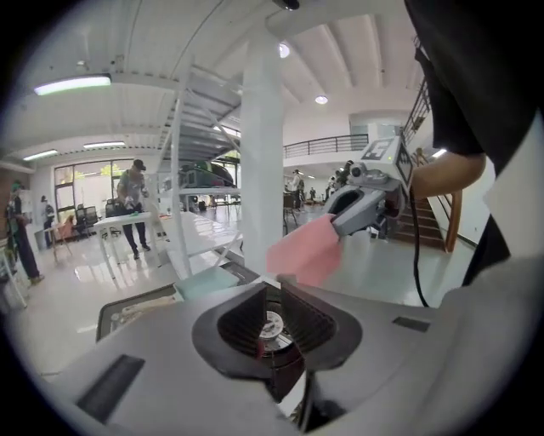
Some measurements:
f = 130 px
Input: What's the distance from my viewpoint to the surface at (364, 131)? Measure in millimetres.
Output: Roughly 4252 mm
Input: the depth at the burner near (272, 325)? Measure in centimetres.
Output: Roughly 22.3 cm
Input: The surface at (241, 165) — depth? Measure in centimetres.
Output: Roughly 85.4 cm
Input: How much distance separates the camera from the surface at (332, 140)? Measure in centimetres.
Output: Roughly 512.1 cm
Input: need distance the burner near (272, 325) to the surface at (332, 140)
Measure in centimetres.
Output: Roughly 686.0 cm
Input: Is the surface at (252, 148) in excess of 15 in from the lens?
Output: Yes
